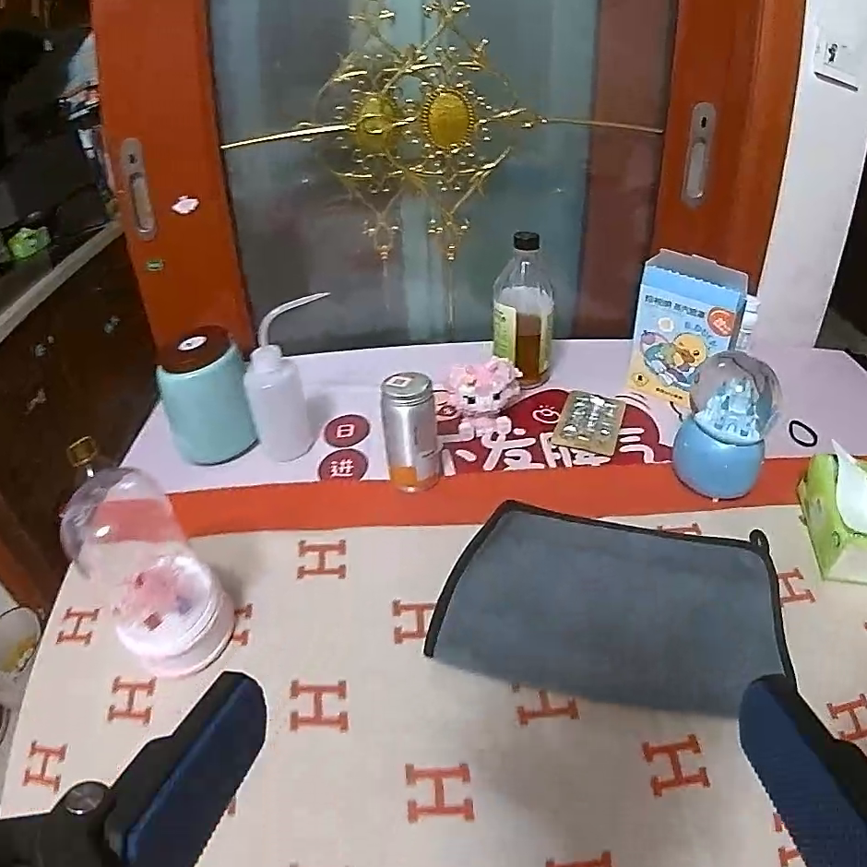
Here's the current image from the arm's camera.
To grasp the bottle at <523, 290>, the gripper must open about 7.2 cm.
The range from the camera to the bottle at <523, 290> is 63.2 cm.
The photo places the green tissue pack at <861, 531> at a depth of 46.5 cm.
